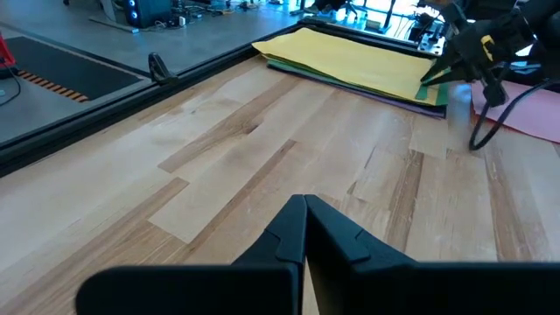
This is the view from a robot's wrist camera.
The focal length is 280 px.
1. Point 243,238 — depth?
9 inches.
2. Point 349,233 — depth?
3 inches.
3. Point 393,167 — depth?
13 inches.
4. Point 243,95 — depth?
17 inches.
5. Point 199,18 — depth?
163 inches.
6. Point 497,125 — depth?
15 inches.
